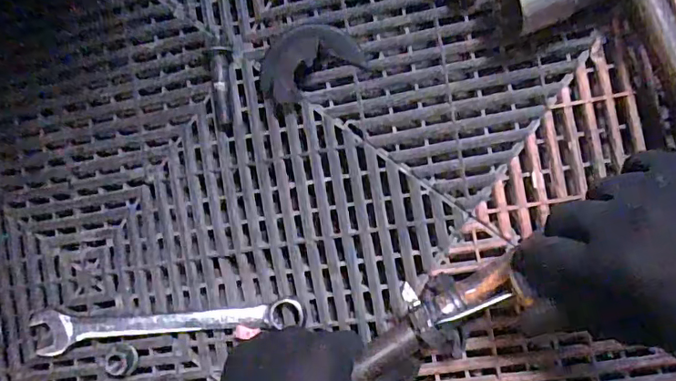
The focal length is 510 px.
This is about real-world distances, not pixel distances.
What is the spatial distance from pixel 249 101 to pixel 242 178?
0.183 feet

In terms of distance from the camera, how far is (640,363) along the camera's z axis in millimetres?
336

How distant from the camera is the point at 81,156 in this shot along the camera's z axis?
39.0 cm

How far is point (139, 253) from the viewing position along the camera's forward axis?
1.252 ft

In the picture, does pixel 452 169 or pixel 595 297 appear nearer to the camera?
pixel 595 297

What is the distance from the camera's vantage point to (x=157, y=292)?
0.380 m

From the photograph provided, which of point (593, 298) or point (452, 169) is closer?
point (593, 298)

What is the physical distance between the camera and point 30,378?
0.395 meters

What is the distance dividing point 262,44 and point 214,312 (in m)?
0.198

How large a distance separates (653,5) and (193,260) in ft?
1.126

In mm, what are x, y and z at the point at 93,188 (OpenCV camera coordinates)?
(-184, -2, 388)

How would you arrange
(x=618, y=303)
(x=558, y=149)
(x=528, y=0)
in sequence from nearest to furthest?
(x=618, y=303) < (x=528, y=0) < (x=558, y=149)

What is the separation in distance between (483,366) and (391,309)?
0.072m

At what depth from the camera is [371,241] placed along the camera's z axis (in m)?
0.361

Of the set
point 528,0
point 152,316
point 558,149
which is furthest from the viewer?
point 152,316

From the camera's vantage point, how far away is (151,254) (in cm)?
38.0

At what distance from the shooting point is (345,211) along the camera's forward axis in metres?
0.364

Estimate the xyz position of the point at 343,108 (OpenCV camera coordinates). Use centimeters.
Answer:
(0.4, -5.8, 36.7)

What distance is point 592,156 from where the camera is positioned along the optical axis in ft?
1.111

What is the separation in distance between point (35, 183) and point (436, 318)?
12.46 inches

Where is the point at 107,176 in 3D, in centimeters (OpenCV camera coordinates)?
(-17.4, -1.1, 38.7)

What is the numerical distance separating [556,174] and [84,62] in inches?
14.02

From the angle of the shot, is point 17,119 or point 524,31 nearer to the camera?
point 524,31
